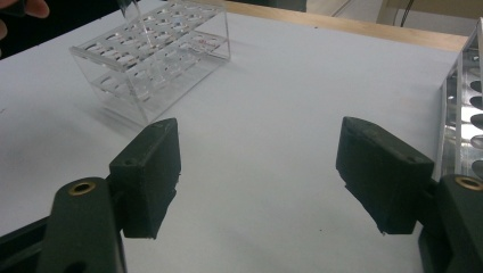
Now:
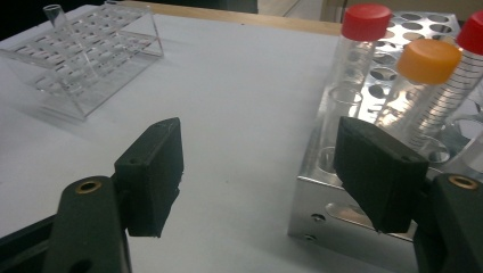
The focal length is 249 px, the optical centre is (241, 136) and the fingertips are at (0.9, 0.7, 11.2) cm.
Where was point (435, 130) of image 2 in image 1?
out of view
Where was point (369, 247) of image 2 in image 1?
out of view
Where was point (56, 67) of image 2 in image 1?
[127, 70]
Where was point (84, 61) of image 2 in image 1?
[151, 62]
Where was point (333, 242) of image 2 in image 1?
out of view
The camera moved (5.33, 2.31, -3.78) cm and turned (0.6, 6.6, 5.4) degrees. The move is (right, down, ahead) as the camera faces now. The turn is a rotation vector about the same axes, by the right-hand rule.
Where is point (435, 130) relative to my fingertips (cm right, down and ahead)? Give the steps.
Match in image 1: out of view, so can't triangulate
Depth by eye ≈ 13.5 cm
Right of the camera ≈ 10.7 cm
Down from the camera ≈ -0.3 cm
From the fingertips = (right, down, depth) - fingertips = (10.7, -0.3, 13.5) - (0.9, 0.7, 11.2) = (9.8, -1.0, 2.3) cm
Between the fingers? no
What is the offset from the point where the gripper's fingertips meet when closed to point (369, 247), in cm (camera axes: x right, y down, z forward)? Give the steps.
Match in image 1: out of view, so can't triangulate
Depth by eye ≈ 14.9 cm
Right of the camera ≈ 7.8 cm
Down from the camera ≈ 6.7 cm
From the fingertips = (right, down, depth) - fingertips = (7.8, 6.7, 14.9) - (0.9, 0.7, 11.2) = (6.9, 6.0, 3.7) cm
Between the fingers? no
